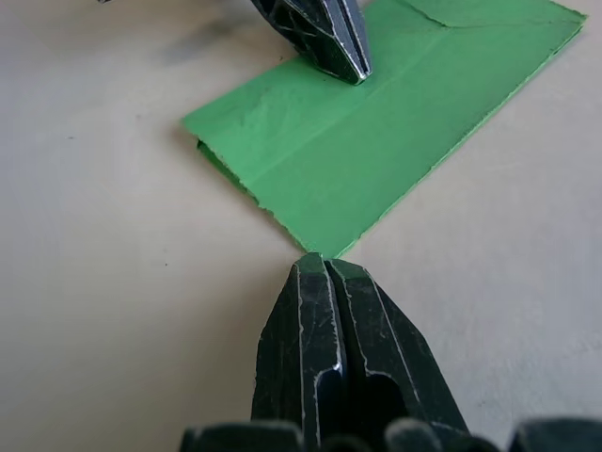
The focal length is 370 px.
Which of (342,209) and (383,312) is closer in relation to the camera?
(383,312)

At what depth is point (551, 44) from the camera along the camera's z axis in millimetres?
141

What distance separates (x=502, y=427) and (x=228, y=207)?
0.308 ft

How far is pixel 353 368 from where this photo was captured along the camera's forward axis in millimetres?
61

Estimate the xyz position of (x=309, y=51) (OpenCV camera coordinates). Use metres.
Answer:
(0.003, -0.066, 0.140)

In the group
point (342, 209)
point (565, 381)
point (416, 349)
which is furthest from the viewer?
point (342, 209)

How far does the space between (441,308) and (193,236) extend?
0.075 meters

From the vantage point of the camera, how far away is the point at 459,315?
0.096m

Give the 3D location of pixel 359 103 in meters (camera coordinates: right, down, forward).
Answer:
(0.021, -0.044, 0.135)

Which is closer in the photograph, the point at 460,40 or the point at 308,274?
the point at 308,274

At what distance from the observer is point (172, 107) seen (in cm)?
14.2

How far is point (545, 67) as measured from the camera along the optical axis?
0.139m

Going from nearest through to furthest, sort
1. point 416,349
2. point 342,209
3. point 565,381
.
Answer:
point 416,349, point 565,381, point 342,209

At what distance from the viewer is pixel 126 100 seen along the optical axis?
0.479ft

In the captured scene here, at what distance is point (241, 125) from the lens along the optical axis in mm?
131

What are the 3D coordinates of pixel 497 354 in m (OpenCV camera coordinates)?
(0.048, 0.032, 0.090)

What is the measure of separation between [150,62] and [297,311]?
138 mm

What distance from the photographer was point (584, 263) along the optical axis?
0.101 meters

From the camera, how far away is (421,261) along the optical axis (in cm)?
10.5

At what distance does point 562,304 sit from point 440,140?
0.061 m

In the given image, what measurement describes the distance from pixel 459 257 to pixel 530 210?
0.029 m

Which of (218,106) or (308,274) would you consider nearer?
(308,274)
